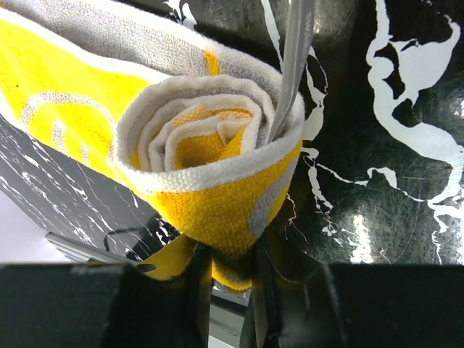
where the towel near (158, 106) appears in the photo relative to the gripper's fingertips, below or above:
Above
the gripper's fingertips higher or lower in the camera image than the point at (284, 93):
Lower
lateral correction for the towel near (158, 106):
Left
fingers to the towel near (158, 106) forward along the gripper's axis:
0.014 m
